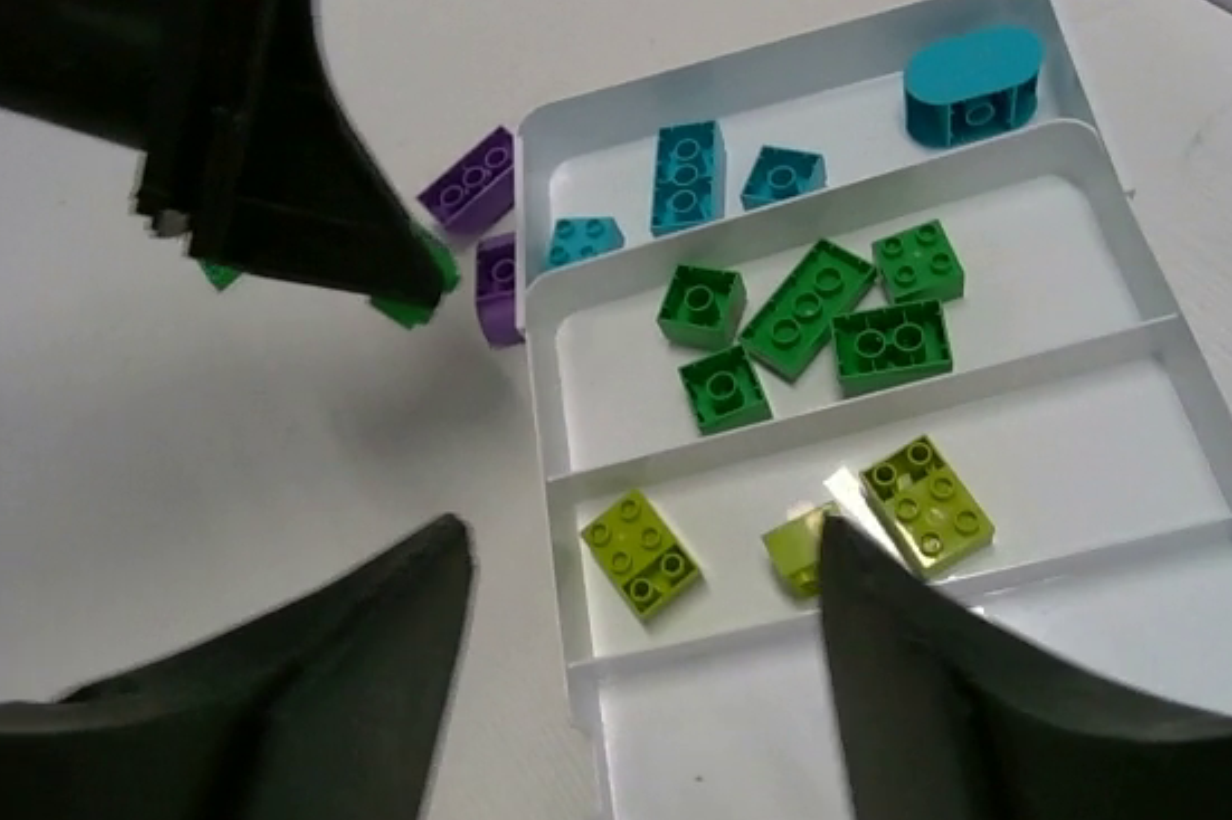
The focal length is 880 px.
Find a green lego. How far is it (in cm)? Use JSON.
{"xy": [830, 280], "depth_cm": 40.4}
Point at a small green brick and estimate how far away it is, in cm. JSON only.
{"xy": [703, 309], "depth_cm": 39.6}
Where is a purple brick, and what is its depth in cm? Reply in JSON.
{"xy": [472, 193], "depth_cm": 47.9}
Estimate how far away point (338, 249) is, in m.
0.30
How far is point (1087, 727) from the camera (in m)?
0.06
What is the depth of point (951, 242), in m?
0.40
